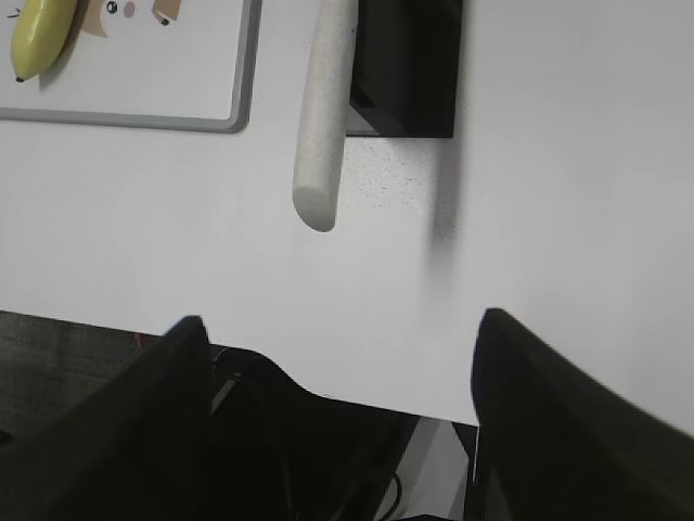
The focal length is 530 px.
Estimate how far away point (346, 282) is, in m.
0.376
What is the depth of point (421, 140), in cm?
36.5
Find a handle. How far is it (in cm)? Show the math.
Pixel: (329, 81)
Opposite edges: (302, 111), (346, 116)
Apparent size = sqrt((346 - 302)^2 + (116 - 111)^2) = 44 px
Real size ≈ 1.9 cm
Depth = focal length * real size / apparent size = 530 * 1.9 / 44 = 22.9 cm
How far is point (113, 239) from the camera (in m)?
0.432
